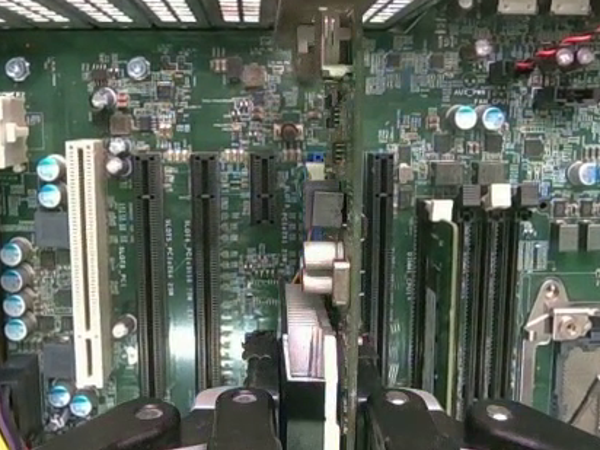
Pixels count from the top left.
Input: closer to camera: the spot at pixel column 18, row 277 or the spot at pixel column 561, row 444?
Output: The spot at pixel column 561, row 444.
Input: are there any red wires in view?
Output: yes, near the top right
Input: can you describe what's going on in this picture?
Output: a black gripper is reaching in from the bottom edge over a green circuit board. an upright card stands between its fingers, with long slots on both sides and lots of small electronic parts all around.
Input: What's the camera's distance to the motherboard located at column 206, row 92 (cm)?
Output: 20 centimeters.
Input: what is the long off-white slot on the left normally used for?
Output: it's used for plugging an expansion card into the board.
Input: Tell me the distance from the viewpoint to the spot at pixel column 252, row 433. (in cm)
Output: 10 centimeters.
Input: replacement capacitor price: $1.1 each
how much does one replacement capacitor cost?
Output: $1.1
